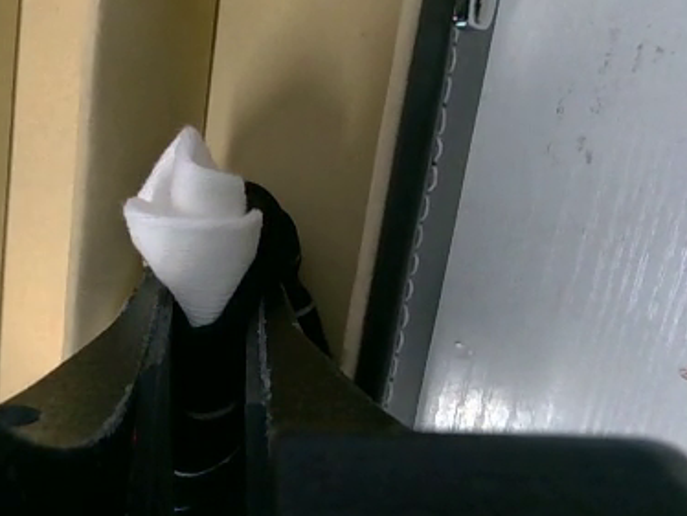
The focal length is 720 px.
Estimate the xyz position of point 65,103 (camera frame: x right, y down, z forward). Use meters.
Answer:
(-0.074, -0.041, 0.181)

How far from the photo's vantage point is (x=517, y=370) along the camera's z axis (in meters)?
0.167

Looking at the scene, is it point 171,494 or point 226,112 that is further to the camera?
point 226,112

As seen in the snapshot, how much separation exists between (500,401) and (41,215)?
128 mm

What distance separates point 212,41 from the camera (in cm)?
16.5

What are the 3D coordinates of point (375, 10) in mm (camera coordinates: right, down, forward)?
(7, -54, 154)

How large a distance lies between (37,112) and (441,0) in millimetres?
124

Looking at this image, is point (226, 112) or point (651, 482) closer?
point (651, 482)

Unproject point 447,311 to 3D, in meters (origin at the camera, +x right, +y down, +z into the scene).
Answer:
(0.023, 0.012, 0.168)

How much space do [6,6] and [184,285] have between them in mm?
106

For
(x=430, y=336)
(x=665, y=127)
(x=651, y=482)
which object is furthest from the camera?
(x=430, y=336)

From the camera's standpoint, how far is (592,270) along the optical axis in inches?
6.18

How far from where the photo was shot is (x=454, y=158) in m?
0.152

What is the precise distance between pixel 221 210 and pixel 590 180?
0.256 feet

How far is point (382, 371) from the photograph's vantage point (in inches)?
4.97

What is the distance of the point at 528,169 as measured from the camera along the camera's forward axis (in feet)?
0.512

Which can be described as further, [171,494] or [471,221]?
[471,221]

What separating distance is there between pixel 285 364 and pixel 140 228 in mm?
39

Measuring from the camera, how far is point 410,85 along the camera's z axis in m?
0.112

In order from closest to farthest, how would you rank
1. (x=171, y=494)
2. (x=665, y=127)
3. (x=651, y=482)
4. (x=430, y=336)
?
1. (x=651, y=482)
2. (x=171, y=494)
3. (x=665, y=127)
4. (x=430, y=336)

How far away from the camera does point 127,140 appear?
0.475 feet

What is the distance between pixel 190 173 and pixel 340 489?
9.3cm

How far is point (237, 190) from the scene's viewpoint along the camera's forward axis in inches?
4.95
